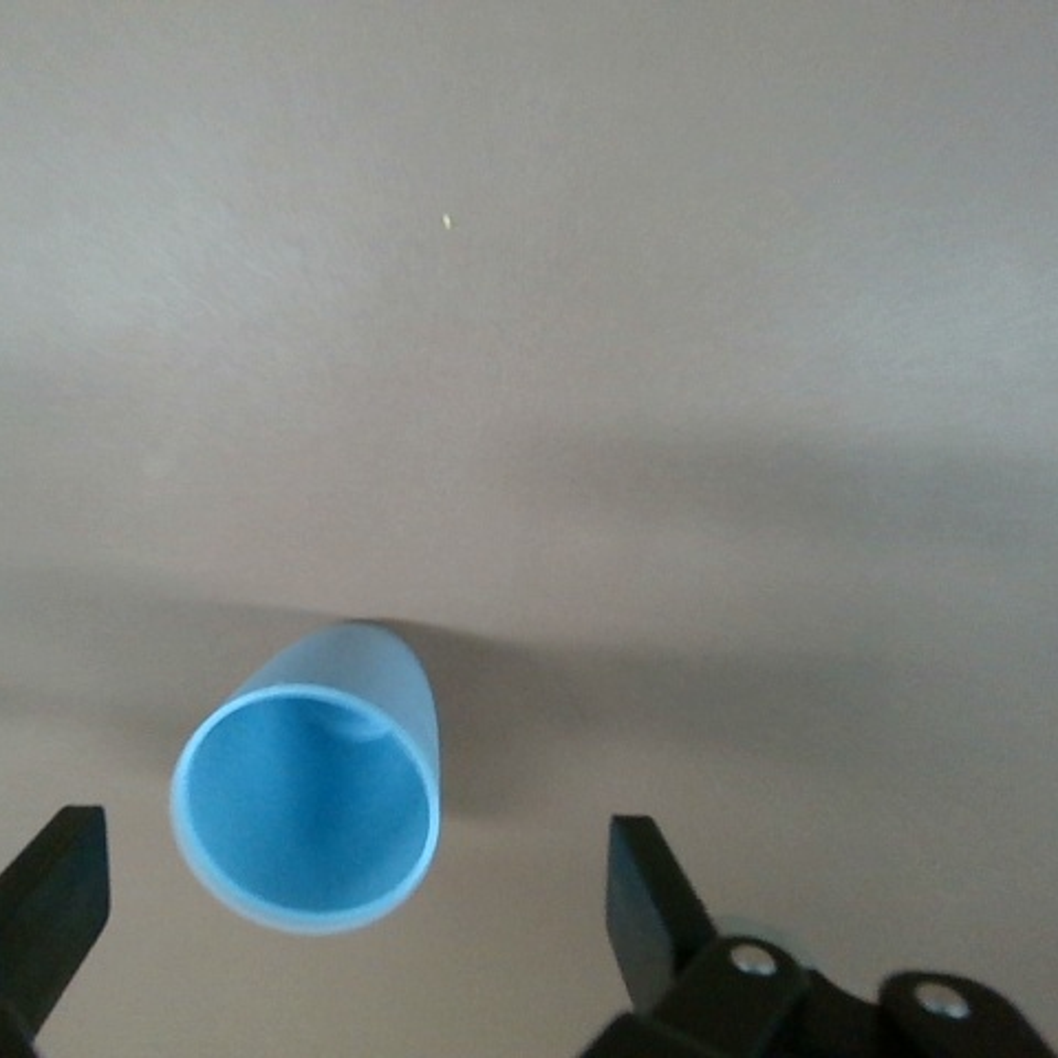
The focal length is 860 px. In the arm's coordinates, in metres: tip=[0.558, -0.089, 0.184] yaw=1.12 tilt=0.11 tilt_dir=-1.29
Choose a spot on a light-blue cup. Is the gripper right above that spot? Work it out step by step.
Light-blue cup: at (353, 737)
Going straight down, the gripper lands at: (425, 618)
Offset right in the image: about -0.032 m
Offset up in the image: about -0.052 m
Image right, in the arm's axes = (cos(yaw), sin(yaw)) = (cos(1.12), sin(1.12)) = (0.436, 0.900)
Image up, in the arm's axes = (-sin(yaw), cos(yaw)) = (-0.900, 0.436)
Move = offset right * image right + offset up * image up = -0.032 * (0.436, 0.900) + (-0.052) * (-0.900, 0.436) = (0.033, -0.051) m
New position = tip + move = (0.558, -0.089) + (0.033, -0.051) = (0.591, -0.140) m
Distance to move = sqrt(0.033^2 + (-0.051)^2) = 0.061 m
Lined up (within 0.02 m)? 0.061 >= 0.02, so no
